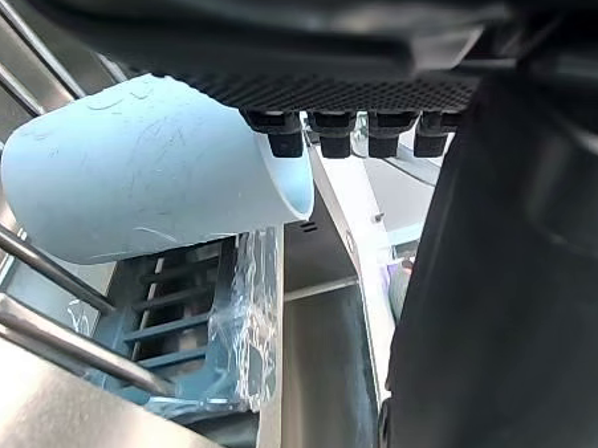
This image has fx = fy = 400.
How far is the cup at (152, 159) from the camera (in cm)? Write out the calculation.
True span ≈ 6.9 cm
Edge pixels: (135, 79), (172, 249)
Apparent span = √((172 − 135)² + (249 − 79)²) = 174 px
Distance from the camera = focal length × true span ÷ apparent span = 400 × 6.9 ÷ 174 = 15.9 cm
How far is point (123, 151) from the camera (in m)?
0.147
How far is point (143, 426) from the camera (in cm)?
12.7
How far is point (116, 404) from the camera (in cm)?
11.9
